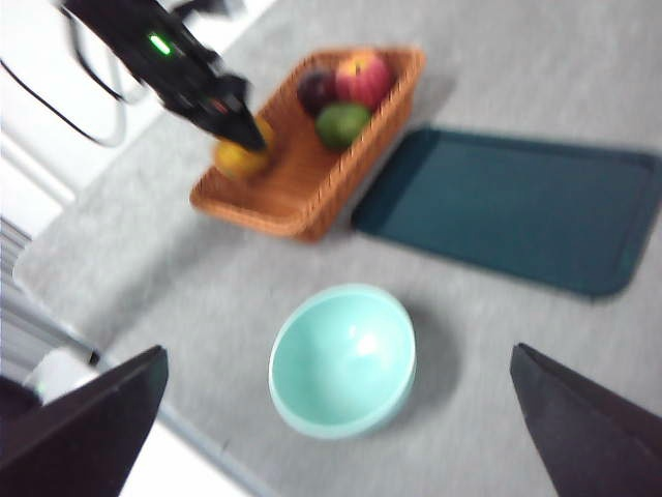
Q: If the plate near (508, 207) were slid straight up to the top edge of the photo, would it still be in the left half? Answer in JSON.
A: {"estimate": "no"}
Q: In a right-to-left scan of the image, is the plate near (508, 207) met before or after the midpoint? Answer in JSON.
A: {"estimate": "before"}
